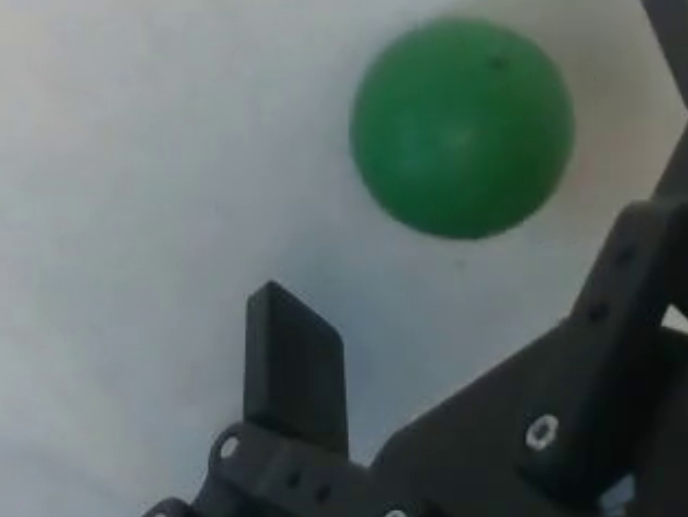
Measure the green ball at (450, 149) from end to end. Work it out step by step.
True size ≈ 4.1 cm
Edge pixels: (412, 227), (510, 31)
Size in the image = √((510 - 412)² + (227 - 31)²) = 219 px
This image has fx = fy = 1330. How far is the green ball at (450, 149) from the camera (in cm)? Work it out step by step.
Distance from the camera = focal length × true size / size in the image = 1330 × 4.1 / 219 = 24.9 cm
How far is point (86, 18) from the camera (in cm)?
28.4
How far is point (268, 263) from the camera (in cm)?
31.9
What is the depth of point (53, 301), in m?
0.33
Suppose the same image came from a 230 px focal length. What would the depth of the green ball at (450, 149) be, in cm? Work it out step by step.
Distance from the camera = focal length × true size / size in the image = 230 × 4.1 / 219 = 4.3 cm
